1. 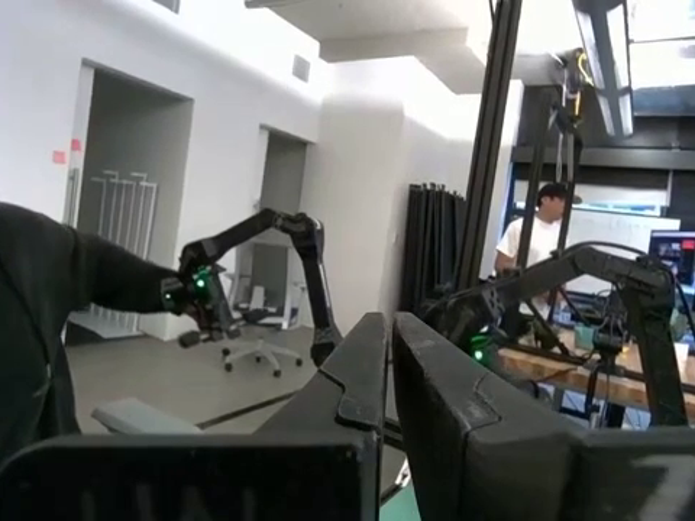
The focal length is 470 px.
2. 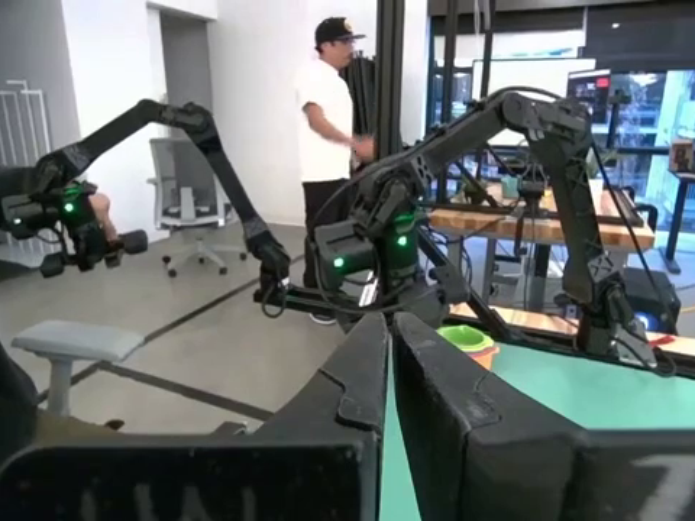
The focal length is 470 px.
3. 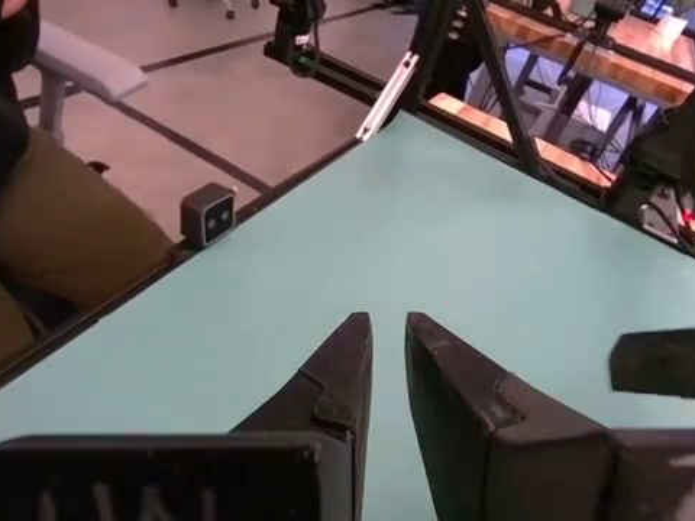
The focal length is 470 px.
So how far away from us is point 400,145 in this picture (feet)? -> 2.3 feet
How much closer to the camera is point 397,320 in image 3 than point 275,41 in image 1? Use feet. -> 12.9 feet
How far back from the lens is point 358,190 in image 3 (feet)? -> 2.0 feet
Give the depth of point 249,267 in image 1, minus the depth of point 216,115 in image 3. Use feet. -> 4.6 feet
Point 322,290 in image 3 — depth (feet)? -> 1.5 feet
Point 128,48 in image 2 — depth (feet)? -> 12.6 feet
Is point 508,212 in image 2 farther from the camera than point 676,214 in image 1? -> no
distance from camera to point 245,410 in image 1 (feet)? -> 10.0 feet
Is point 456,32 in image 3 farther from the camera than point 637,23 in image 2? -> no
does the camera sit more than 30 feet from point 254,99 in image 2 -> no
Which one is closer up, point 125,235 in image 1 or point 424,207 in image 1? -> point 125,235 in image 1
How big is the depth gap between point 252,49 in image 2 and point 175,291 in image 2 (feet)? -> 3.6 feet
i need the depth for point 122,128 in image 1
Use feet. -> 13.1 feet
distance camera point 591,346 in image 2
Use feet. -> 2.4 feet
